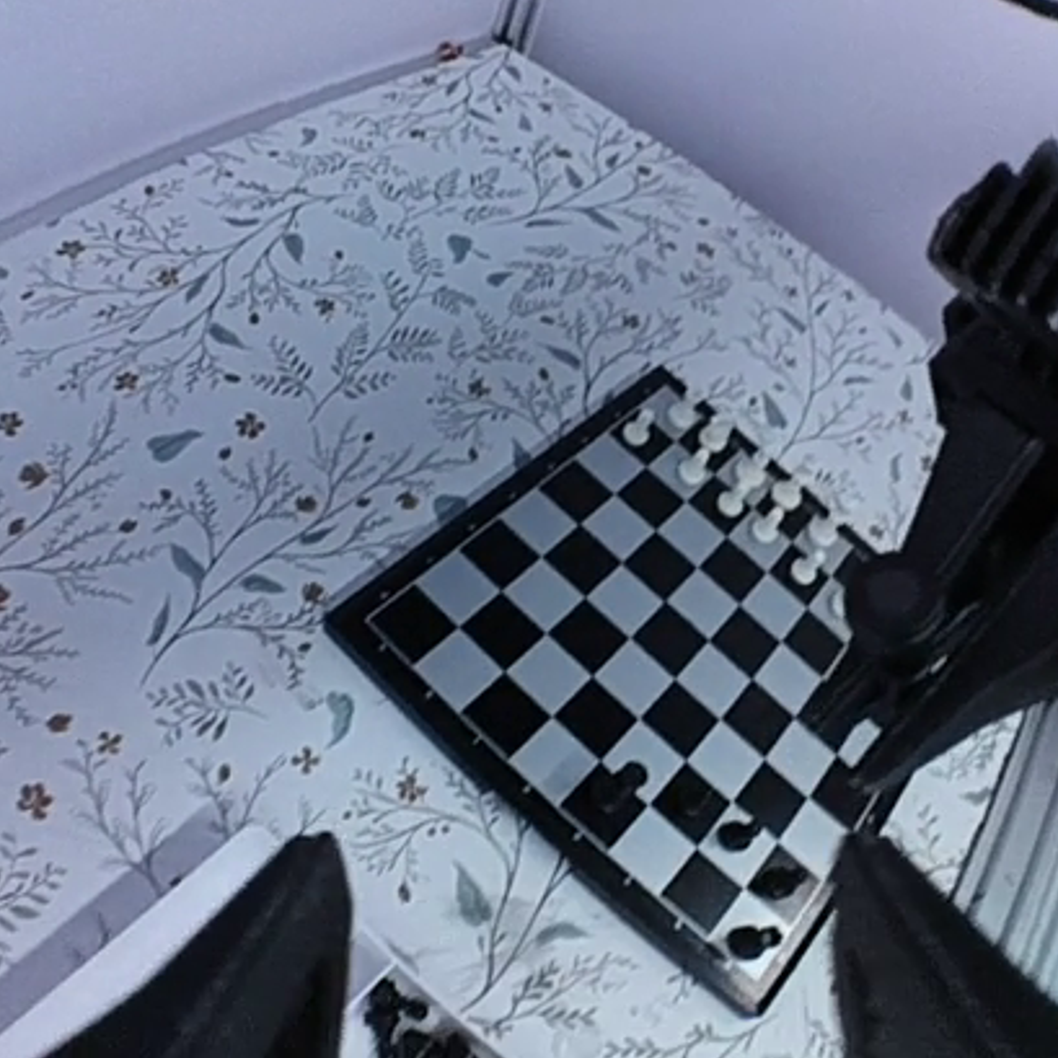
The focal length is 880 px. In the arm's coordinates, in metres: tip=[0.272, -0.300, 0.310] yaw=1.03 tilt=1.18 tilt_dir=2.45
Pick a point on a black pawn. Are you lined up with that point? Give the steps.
Black pawn: pixel (746, 940)
Going straight down, the gripper lands at: (350, 997)
Offset right in the image ≈ 0.173 m
Offset up in the image ≈ 0.034 m
Image right, in the arm's axes = (cos(yaw), sin(yaw)) = (cos(1.03), sin(1.03)) = (0.515, 0.857)
Image up, in the arm's axes = (-sin(yaw), cos(yaw)) = (-0.857, 0.515)
Move = offset right × image right + offset up × image up = 0.173 × (0.515, 0.857) + 0.034 × (-0.857, 0.515) = (0.060, 0.166) m
Goal = tip + move = (0.272, -0.300) + (0.060, 0.166) = (0.332, -0.134) m
Length of the move = √(0.060² + 0.166²) = 0.177 m
Lined up (within 0.02 m)? 0.177 ≥ 0.02, so no
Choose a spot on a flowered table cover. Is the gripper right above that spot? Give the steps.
Flowered table cover: pixel (81, 485)
Going straight down, the gripper lands at: (350, 997)
Offset right in the image ≈ -0.178 m
Offset up in the image ≈ 0.227 m
Image right, in the arm's axes = (cos(yaw), sin(yaw)) = (cos(1.03), sin(1.03)) = (0.515, 0.857)
Image up, in the arm's axes = (-sin(yaw), cos(yaw)) = (-0.857, 0.515)
Move = offset right × image right + offset up × image up = -0.178 × (0.515, 0.857) + 0.227 × (-0.857, 0.515) = (-0.286, -0.036) m
Goal = tip + move = (0.272, -0.300) + (-0.286, -0.036) = (-0.014, -0.336) m
Length of the move = √((-0.286)² + (-0.036)²) = 0.288 m
Lined up (within 0.02 m)? 0.288 ≥ 0.02, so no
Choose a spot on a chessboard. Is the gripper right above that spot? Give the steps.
Chessboard: pixel (614, 635)
Going straight down, the gripper lands at: (350, 997)
Offset right in the image ≈ 0.111 m
Offset up in the image ≈ 0.189 m
Image right, in the arm's axes = (cos(yaw), sin(yaw)) = (cos(1.03), sin(1.03)) = (0.515, 0.857)
Image up, in the arm's axes = (-sin(yaw), cos(yaw)) = (-0.857, 0.515)
Move = offset right × image right + offset up × image up = 0.111 × (0.515, 0.857) + 0.189 × (-0.857, 0.515) = (-0.105, 0.192) m
Goal = tip + move = (0.272, -0.300) + (-0.105, 0.192) = (0.167, -0.108) m
Length of the move = √((-0.105)² + 0.192²) = 0.219 m
Lined up (within 0.02 m)? 0.219 ≥ 0.02, so no
